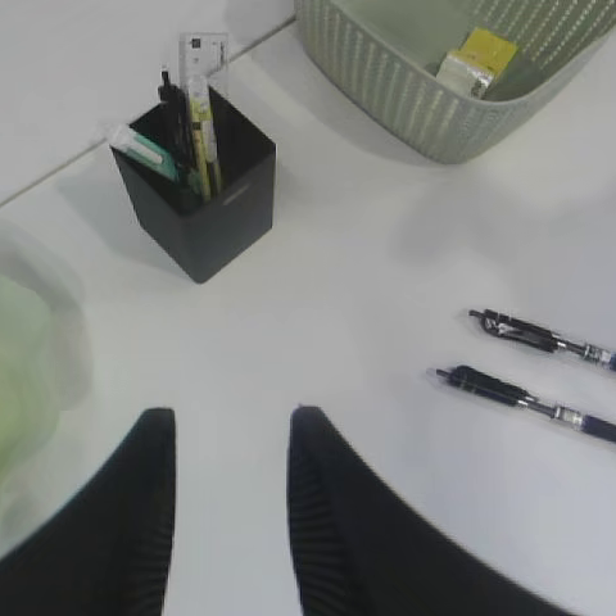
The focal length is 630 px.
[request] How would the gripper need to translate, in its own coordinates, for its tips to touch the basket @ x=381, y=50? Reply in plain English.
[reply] About 101 millimetres to the right, 68 millimetres up and 346 millimetres forward.
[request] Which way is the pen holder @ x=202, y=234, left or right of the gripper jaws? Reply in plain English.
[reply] My answer: left.
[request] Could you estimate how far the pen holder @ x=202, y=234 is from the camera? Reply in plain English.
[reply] Looks like 390 millimetres.
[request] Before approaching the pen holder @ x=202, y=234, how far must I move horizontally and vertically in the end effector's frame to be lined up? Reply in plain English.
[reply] To center the pen holder @ x=202, y=234 on the tool axis, the gripper moves 16 millimetres to the left and 37 millimetres down.
